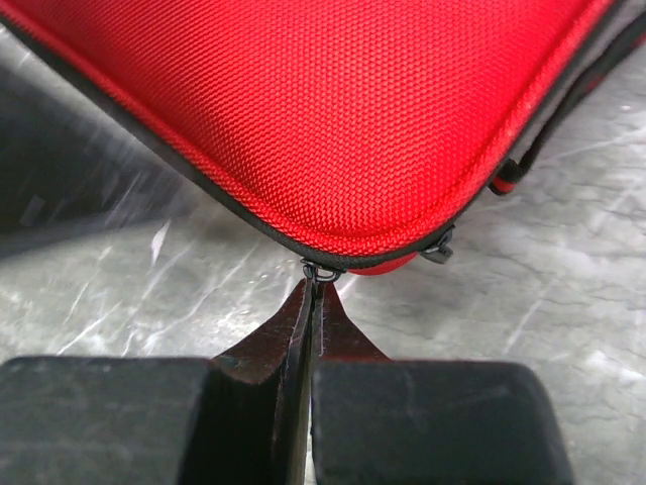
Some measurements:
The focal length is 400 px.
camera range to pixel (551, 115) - 0.196 m
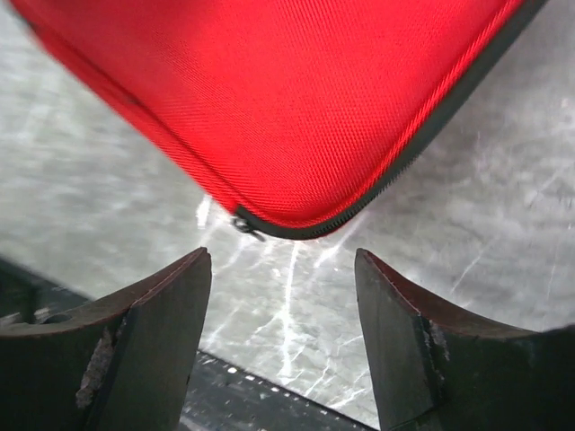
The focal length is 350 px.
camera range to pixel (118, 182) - 0.301 m
